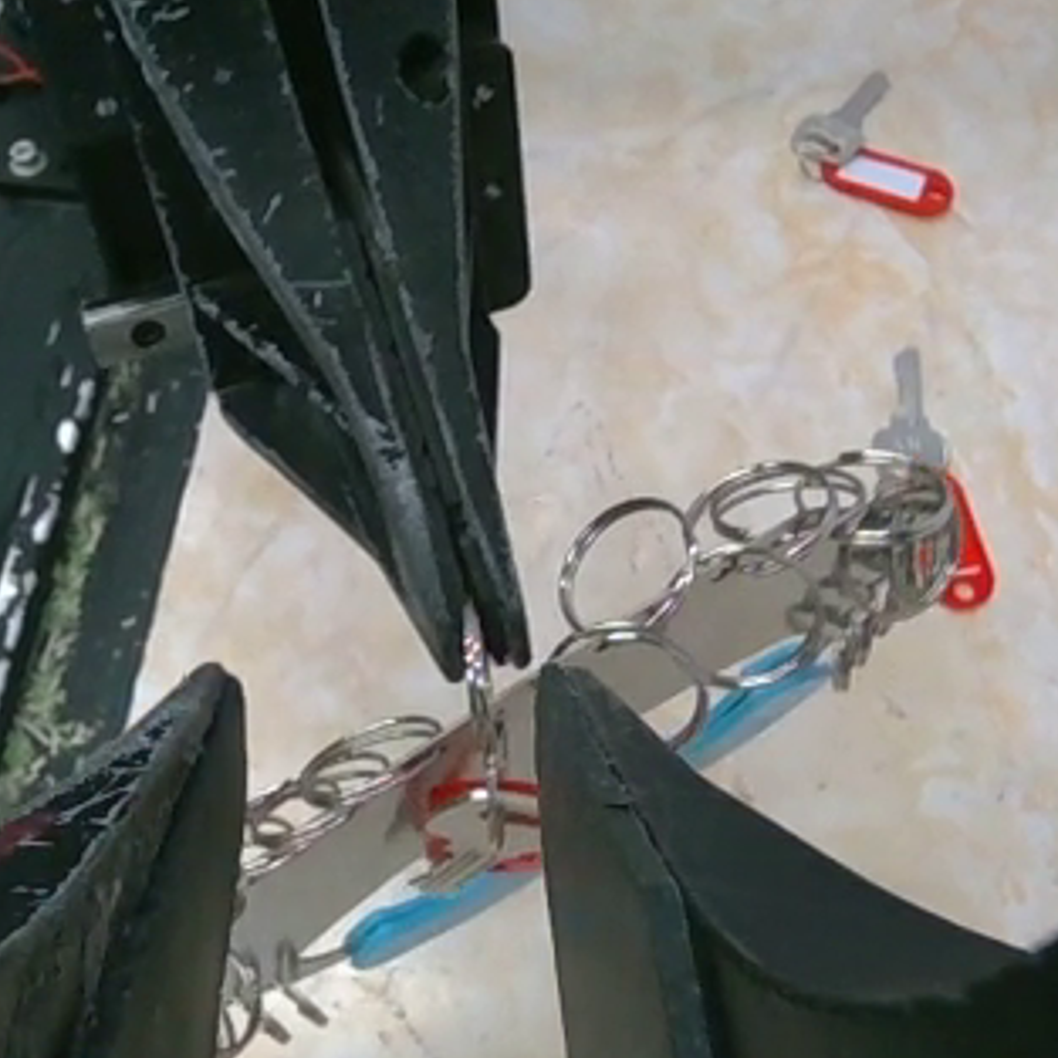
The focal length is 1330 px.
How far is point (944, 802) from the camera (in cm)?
38.2
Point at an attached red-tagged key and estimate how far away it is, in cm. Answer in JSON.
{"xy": [894, 184], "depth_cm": 47.6}
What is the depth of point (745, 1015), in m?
0.06
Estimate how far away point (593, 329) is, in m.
0.46
